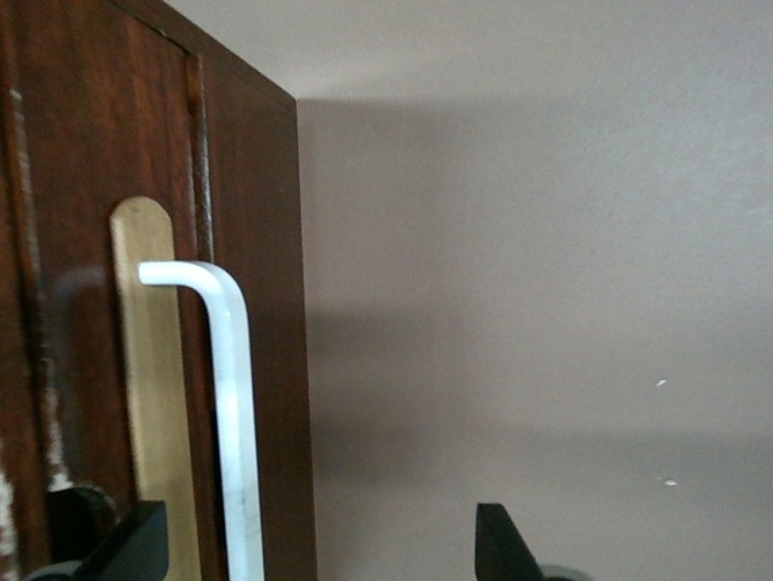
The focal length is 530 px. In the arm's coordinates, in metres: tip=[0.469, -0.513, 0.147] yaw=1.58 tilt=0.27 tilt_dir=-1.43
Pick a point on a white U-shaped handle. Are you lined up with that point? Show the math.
White U-shaped handle: pixel (221, 295)
Spot straight below the gripper: (407, 403)
Gap right in the image ≈ -0.027 m
Gap up in the image ≈ 0.074 m
Image right, in the arm's axes = (cos(yaw), sin(yaw)) = (cos(1.58), sin(1.58)) = (-0.009, 1.000)
Image up, in the arm's axes = (-sin(yaw), cos(yaw)) = (-1.000, -0.009)
Move = gap right · image right + gap up · image up = -0.027 · (-0.009, 1.000) + 0.074 · (-1.000, -0.009) = (-0.074, -0.028) m
Target = tip + move = (0.469, -0.513) + (-0.074, -0.028) = (0.395, -0.541) m
Length of the move = √((-0.074)² + (-0.028)²) = 0.079 m
Lined up (within 0.02 m)? 0.079 ≥ 0.02, so no
